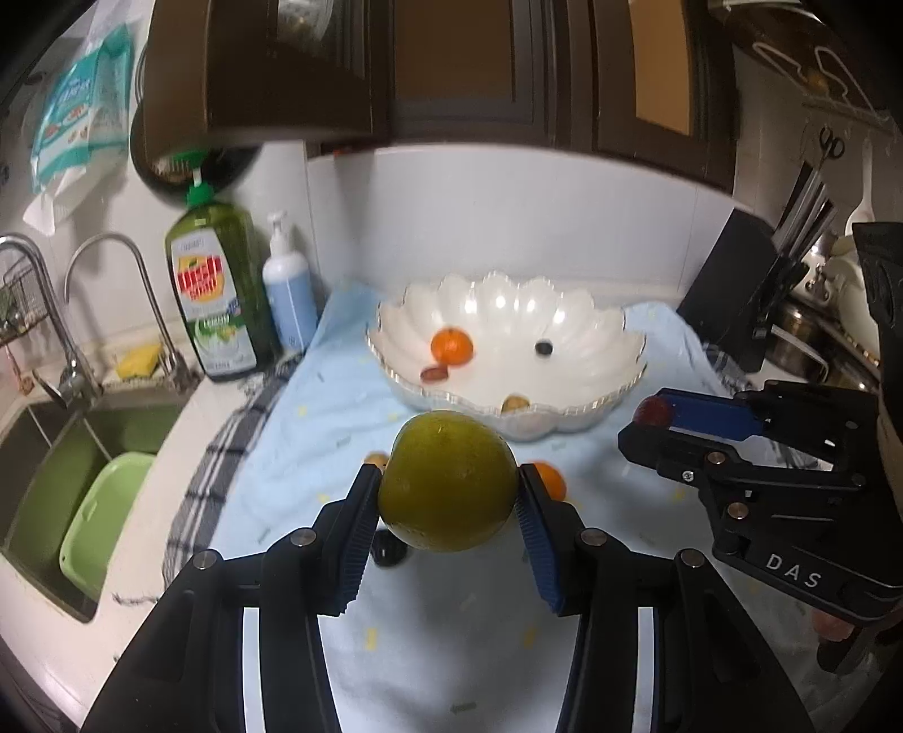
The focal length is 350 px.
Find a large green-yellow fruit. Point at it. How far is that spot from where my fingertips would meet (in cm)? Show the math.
Where the fingertips would meet: pixel (446, 473), depth ≈ 13.1 cm
Large green-yellow fruit: pixel (448, 488), depth ≈ 9.3 cm
Ahead = object depth − fingertip depth = 9.3 − 13.1 = -3.8 cm
Right of the fingertips ≈ 0.0 cm
Down from the fingertips ≈ -0.6 cm
Straight-line distance = √(ahead² + right² + down²) = √((-3.8)² + 0.0² + (-0.6)²) = 3.8 cm
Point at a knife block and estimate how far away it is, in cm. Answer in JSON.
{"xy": [733, 292], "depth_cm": 35.9}
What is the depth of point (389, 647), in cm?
16.2
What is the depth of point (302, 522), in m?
0.233
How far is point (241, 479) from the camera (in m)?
0.259
